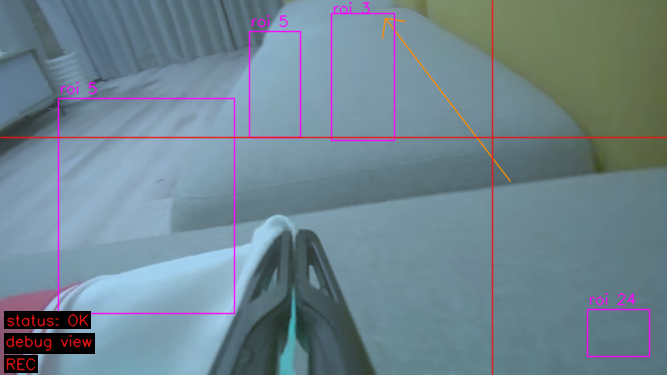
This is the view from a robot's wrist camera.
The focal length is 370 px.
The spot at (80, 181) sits 56.5 inches from the camera.
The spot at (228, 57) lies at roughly 123.2 inches from the camera.
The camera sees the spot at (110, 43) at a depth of 128.5 inches.
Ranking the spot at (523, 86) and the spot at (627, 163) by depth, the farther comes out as the spot at (523, 86).
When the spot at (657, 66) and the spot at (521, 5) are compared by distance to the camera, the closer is the spot at (657, 66).
